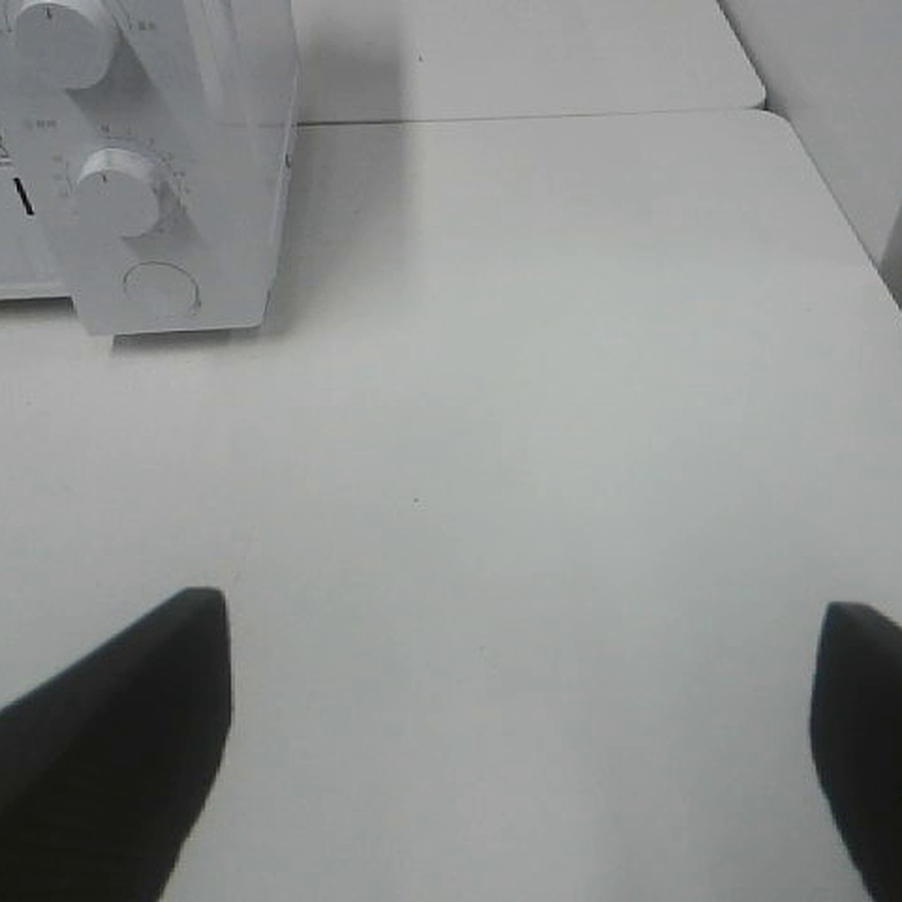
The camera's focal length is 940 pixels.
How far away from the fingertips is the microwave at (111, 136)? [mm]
It's 385 millimeters.
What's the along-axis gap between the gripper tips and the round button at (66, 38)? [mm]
About 304 millimeters, forward only.
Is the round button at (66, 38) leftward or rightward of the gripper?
My answer: left.
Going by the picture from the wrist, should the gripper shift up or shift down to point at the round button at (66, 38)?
Move up in the image.
